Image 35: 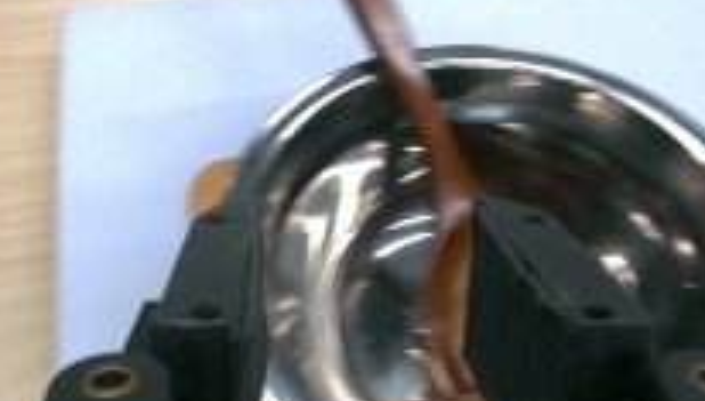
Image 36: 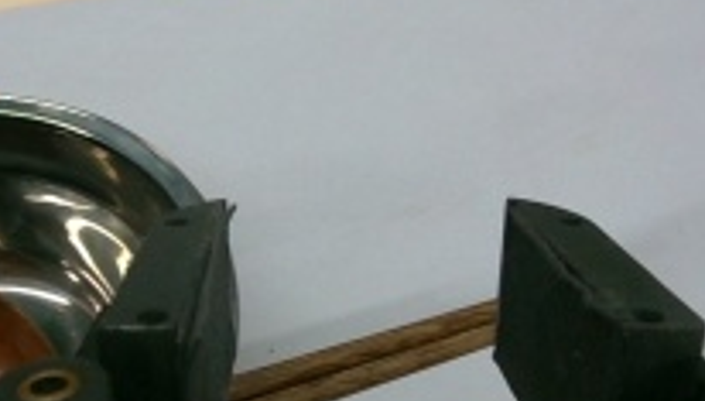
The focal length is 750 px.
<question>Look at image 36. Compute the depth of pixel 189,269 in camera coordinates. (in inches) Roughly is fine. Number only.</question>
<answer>3</answer>
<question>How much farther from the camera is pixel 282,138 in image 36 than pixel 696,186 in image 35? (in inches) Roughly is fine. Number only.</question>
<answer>3</answer>
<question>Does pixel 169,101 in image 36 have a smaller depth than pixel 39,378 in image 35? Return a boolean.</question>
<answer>False</answer>
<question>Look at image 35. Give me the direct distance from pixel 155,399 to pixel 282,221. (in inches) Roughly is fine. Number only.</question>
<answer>5</answer>
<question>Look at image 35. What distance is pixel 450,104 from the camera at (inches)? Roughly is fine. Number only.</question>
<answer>9</answer>
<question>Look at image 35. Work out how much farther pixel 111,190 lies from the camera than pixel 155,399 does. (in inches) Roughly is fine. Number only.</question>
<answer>7</answer>
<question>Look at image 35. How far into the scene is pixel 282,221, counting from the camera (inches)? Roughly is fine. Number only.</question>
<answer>8</answer>
